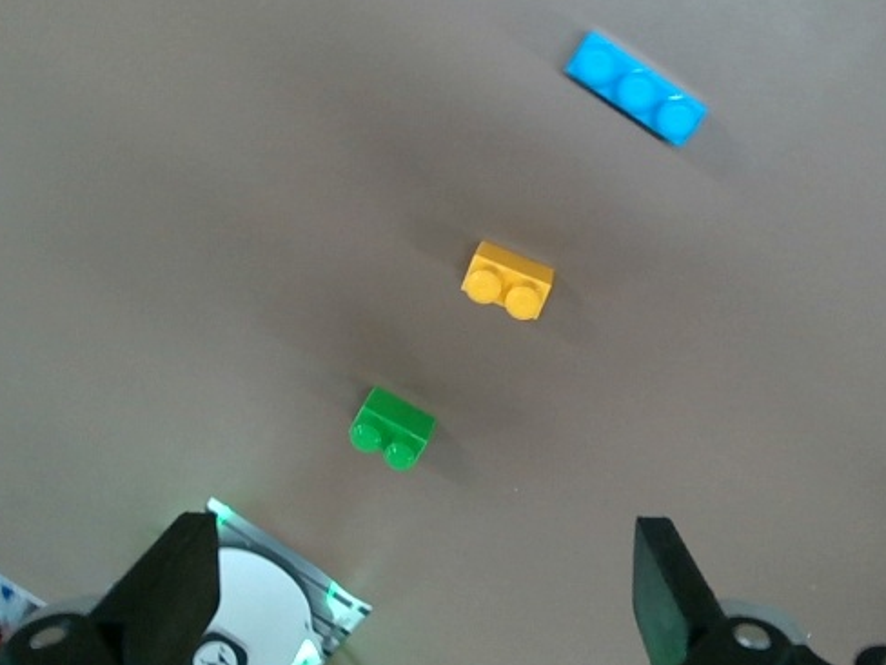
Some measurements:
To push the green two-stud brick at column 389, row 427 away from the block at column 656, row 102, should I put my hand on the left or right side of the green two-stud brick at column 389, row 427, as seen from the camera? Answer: Right.
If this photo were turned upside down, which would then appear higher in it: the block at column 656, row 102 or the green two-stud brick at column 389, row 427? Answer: The green two-stud brick.
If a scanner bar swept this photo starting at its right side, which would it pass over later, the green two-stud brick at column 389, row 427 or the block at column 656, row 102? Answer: The green two-stud brick.
